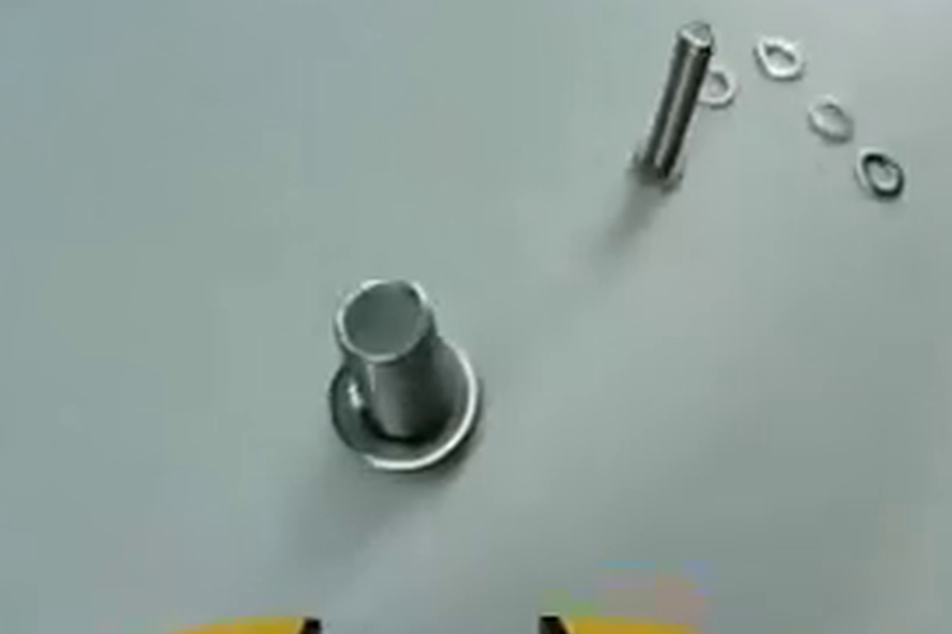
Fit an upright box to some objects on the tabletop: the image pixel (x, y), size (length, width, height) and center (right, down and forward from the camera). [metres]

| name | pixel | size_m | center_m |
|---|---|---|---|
| metal bolt | [404, 397] | [0.036, 0.025, 0.069] | [-0.017, 0.018, 0.165] |

